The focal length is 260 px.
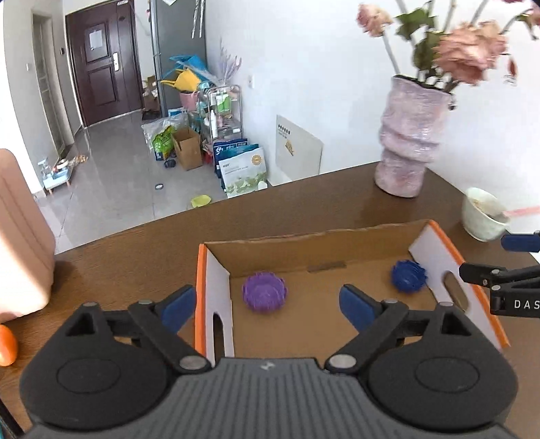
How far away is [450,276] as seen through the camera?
28.3 cm

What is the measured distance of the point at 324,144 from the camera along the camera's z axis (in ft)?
3.56

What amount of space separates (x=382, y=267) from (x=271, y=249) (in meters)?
0.17

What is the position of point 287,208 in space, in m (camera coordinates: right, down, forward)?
(0.031, -0.020, 0.459)

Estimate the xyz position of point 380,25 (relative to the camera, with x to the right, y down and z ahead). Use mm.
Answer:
(185, -326, 305)

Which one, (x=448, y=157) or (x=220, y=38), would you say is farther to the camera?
(x=220, y=38)

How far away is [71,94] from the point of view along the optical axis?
2745 mm

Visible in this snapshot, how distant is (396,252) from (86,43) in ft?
15.46

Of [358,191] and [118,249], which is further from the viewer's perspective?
[358,191]

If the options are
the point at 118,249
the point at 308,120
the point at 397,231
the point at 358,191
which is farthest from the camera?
the point at 308,120

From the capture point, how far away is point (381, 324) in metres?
0.08

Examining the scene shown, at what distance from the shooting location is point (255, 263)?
329mm

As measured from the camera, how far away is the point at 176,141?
193.7cm

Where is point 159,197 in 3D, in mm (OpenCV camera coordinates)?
(-834, -166, 1804)

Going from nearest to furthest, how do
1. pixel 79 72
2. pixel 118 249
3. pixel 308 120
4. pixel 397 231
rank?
pixel 397 231 → pixel 118 249 → pixel 308 120 → pixel 79 72

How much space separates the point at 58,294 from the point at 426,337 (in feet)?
1.51

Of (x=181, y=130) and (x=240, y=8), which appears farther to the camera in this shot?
(x=181, y=130)

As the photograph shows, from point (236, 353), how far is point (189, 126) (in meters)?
2.40

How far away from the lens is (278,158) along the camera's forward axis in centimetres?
148.4

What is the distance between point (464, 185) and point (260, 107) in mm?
1313

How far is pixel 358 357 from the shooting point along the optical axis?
6.0cm

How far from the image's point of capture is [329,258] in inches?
13.48

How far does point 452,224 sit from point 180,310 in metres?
0.53
